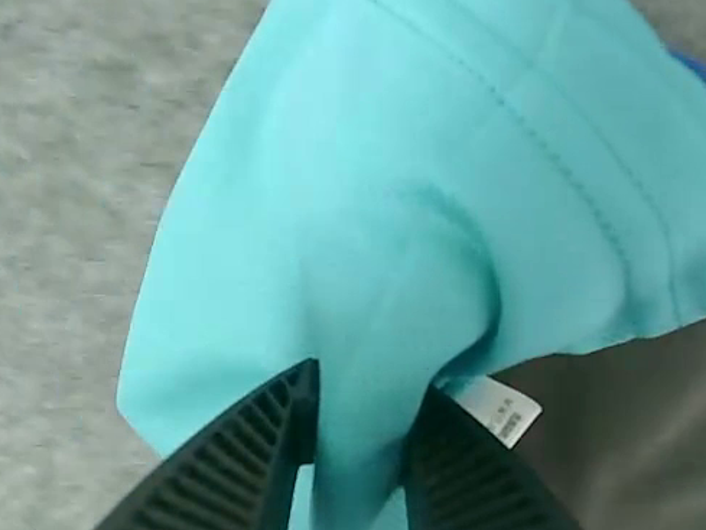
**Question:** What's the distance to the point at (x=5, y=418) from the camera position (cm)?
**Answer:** Approximately 28.2 centimetres

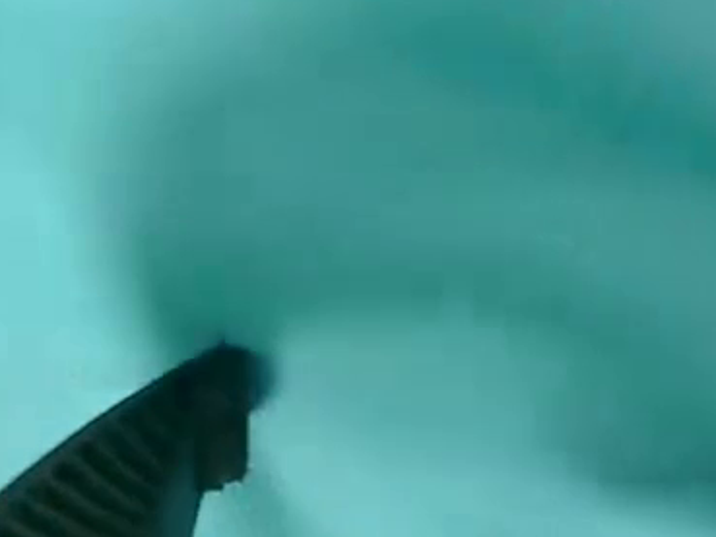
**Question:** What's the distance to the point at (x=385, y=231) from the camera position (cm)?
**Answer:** Approximately 11.7 centimetres

